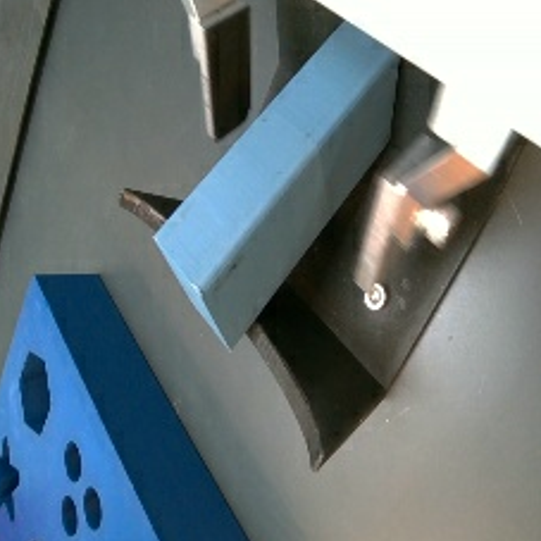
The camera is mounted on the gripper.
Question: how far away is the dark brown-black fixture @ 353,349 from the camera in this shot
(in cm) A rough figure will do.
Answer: Roughly 18 cm from the viewpoint.

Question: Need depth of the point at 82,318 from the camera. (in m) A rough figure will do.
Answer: That's 0.26 m.

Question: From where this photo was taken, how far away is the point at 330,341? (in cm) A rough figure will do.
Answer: It's about 17 cm away.

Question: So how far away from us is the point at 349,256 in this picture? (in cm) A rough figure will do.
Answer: The point at 349,256 sits about 18 cm away.

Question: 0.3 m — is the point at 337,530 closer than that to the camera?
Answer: Yes

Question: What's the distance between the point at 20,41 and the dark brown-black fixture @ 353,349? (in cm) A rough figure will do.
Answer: Straight line: 36 cm.

